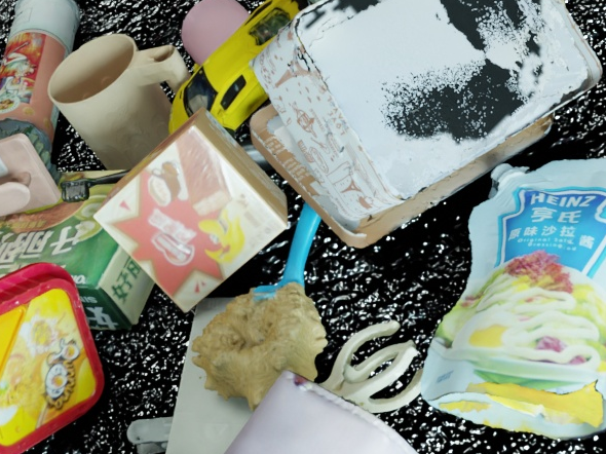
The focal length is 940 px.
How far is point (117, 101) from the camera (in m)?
0.754
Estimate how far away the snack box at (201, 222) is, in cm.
65.1
